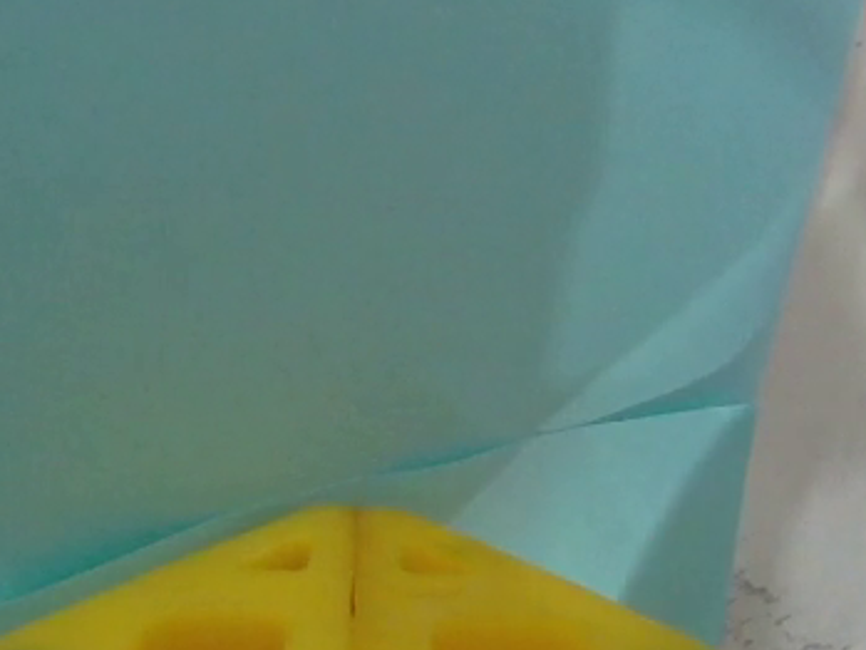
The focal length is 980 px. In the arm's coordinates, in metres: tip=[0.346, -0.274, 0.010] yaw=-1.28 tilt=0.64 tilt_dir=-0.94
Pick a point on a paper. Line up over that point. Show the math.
Paper: pixel (405, 8)
Where the gripper would land: (354, 561)
Gap right in the image: about 0.004 m
Gap up in the image: about 0.053 m
Image right, in the arm's axes = (cos(yaw), sin(yaw)) = (cos(-1.28), sin(-1.28)) = (0.287, -0.958)
Image up, in the arm's axes = (-sin(yaw), cos(yaw)) = (0.958, 0.287)
Move = gap right * image right + gap up * image up = 0.004 * (0.287, -0.958) + 0.053 * (0.958, 0.287) = (0.052, 0.011) m
New position = tip + move = (0.346, -0.274) + (0.052, 0.011) = (0.398, -0.263) m
Distance to move = sqrt(0.052^2 + 0.011^2) = 0.053 m
Lined up already (within 0.02 m)? 0.053 >= 0.02, so no
